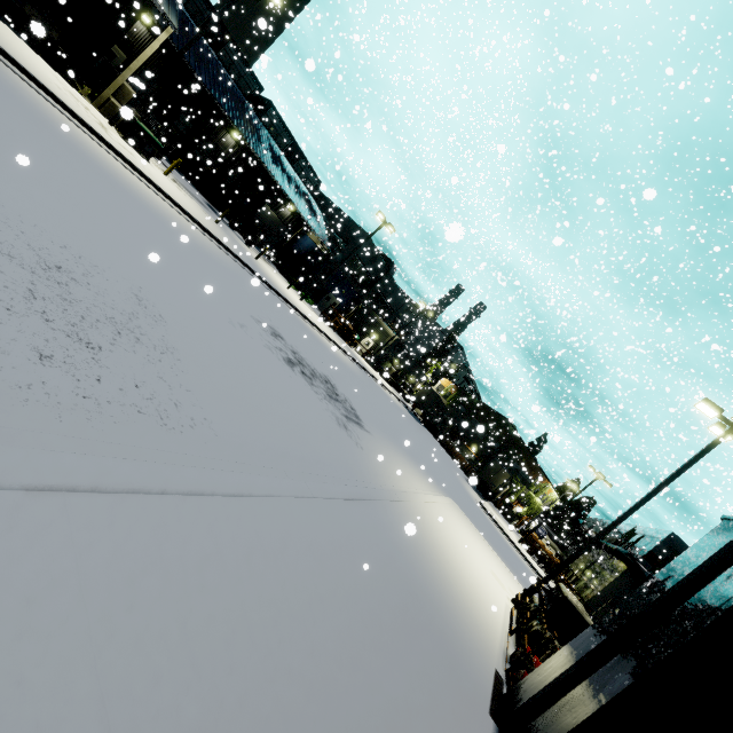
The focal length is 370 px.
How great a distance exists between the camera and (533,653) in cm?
727

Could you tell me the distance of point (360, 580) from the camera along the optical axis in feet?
17.4

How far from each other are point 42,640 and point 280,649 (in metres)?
1.90

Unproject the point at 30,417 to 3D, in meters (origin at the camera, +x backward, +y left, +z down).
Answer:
(-3.23, 2.96, 0.45)

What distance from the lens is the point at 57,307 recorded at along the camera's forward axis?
4648 mm

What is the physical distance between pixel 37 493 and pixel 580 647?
7581mm

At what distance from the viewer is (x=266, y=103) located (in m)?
36.3

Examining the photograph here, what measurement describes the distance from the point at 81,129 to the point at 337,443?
14.0m

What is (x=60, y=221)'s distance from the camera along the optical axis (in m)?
6.43

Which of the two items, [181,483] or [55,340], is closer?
[181,483]

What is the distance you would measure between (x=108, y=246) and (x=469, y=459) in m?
56.5

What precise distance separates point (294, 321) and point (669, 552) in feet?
122

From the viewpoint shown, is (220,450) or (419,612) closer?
(220,450)

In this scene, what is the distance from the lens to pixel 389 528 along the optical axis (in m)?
7.98

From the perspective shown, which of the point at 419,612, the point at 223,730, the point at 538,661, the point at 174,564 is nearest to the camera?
the point at 223,730

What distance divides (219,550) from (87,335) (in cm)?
331

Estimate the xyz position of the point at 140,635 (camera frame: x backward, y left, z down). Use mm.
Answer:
(-2420, 1494, 1773)

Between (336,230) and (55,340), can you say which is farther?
(336,230)

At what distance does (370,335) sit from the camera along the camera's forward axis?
46500mm

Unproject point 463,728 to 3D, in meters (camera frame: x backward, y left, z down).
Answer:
(-4.71, -1.25, 4.66)

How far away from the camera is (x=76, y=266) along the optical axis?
5.77 m

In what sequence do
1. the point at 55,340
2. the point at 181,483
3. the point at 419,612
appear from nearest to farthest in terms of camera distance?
1. the point at 181,483
2. the point at 55,340
3. the point at 419,612

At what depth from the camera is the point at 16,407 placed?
126 inches
